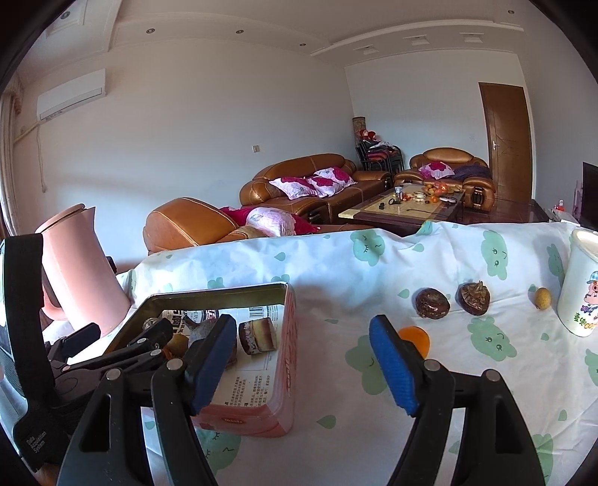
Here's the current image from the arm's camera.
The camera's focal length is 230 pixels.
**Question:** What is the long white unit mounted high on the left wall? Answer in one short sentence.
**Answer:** It is an air conditioner.

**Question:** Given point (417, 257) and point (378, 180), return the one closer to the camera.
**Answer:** I'd say point (417, 257).

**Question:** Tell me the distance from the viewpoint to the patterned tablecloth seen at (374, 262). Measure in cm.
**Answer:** About 25.0 cm.

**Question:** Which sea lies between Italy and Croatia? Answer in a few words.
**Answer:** The Adriatic Sea

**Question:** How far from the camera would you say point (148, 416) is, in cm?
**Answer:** Close to 14.4 cm.

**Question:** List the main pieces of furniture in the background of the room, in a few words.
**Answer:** Sofa, armchairs, coffee table, stacked chairs

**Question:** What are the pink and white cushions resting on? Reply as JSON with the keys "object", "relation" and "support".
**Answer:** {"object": "pink and white cushions", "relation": "on", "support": "brown leather seats"}

